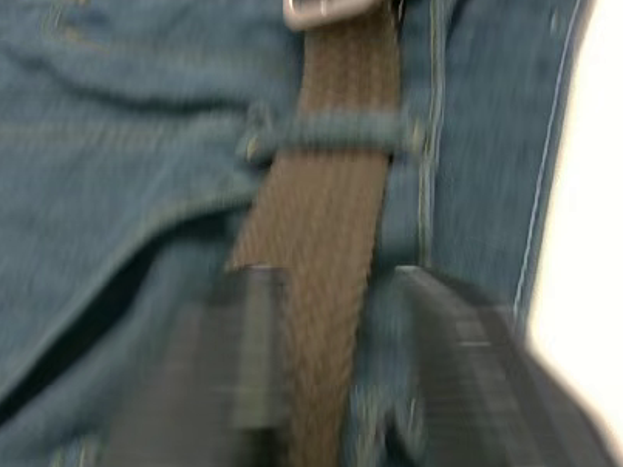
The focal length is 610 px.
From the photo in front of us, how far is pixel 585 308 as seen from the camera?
0.474ft

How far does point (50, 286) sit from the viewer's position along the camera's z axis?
177 mm

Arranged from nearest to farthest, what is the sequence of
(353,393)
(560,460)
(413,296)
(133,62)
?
(560,460) → (413,296) → (353,393) → (133,62)

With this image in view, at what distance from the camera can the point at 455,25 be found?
0.201m

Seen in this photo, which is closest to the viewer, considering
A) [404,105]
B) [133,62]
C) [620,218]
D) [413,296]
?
[413,296]

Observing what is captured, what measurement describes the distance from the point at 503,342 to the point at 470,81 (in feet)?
0.438

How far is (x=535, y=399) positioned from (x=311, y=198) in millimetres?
106

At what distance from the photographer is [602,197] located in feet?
0.530

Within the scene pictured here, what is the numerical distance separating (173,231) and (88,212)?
4.0 centimetres

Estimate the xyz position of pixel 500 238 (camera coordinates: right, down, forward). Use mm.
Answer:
(48, 1, 157)

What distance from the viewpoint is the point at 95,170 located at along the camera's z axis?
0.675 ft

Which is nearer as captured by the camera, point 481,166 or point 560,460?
point 560,460

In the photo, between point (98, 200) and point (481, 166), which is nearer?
point (481, 166)

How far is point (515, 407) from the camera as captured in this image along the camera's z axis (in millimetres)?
63

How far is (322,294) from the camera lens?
14.2 centimetres

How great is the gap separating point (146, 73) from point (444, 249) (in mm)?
136

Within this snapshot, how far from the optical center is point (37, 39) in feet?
0.849

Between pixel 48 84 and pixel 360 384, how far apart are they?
184mm

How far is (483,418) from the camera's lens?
6.2 centimetres

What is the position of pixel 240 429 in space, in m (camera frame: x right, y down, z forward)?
(-0.007, 0.020, 0.060)

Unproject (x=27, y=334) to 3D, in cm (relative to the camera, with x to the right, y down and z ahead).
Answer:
(-8.0, 2.8, 16.7)

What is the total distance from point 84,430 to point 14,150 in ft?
0.404
